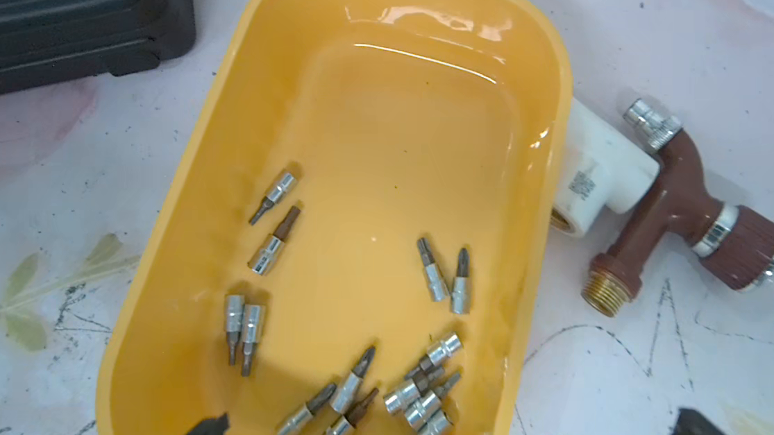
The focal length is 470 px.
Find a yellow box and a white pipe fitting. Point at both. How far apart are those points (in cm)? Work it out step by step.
Yellow box: at (392, 82), depth ~ 28.6 cm
White pipe fitting: at (610, 172), depth ~ 24.1 cm
Difference across the image ~ 12.8 cm
Depth difference = 28.6 - 24.1 = 4.5 cm
Total distance = sqrt(difference across the image**2 + depth difference**2) = sqrt(12.8**2 + 4.5**2) = 13.6 cm
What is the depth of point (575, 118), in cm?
24.6
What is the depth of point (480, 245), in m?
0.26
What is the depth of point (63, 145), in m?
0.28
